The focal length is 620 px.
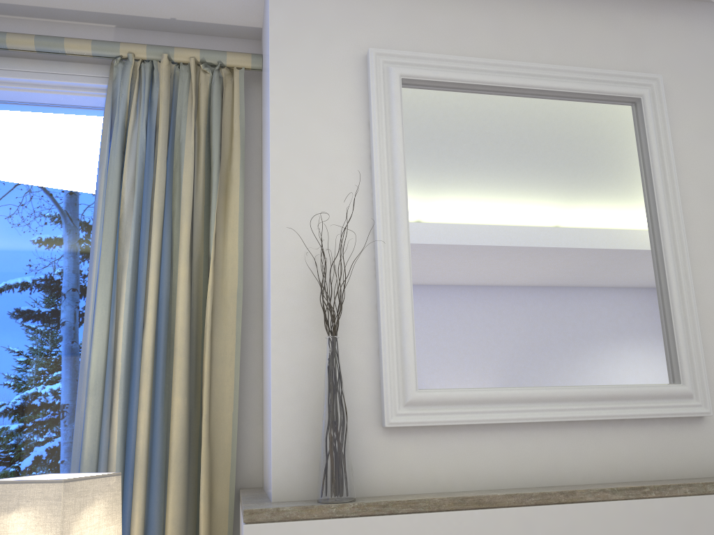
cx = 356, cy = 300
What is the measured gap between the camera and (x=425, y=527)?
4.16 feet

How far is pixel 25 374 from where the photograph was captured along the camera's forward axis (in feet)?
5.57

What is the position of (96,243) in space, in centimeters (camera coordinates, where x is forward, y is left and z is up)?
(169, 71, 16)

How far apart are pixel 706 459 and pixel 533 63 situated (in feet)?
3.64

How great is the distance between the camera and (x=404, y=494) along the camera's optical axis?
1.37 meters

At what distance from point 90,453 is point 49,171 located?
2.80ft

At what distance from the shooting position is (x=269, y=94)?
4.95ft

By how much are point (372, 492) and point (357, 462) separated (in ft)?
0.24

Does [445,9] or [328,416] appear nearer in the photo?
[328,416]

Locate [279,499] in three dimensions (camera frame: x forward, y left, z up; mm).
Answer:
(1319, 165, -424)

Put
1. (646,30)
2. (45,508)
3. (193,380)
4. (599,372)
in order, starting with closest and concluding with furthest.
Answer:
(45,508), (599,372), (193,380), (646,30)

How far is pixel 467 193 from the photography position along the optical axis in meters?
1.55

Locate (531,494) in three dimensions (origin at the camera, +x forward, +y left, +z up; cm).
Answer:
(133, -37, -42)

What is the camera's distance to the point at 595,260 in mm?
1581

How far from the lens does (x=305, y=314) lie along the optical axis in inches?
55.6

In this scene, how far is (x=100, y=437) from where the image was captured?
62.6 inches

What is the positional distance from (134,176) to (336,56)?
647 millimetres

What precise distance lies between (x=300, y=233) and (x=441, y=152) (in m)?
0.42

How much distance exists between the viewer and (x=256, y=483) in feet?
5.52

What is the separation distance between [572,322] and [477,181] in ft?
1.40

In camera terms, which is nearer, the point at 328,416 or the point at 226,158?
the point at 328,416

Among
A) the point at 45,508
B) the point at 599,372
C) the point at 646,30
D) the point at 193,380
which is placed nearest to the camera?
the point at 45,508
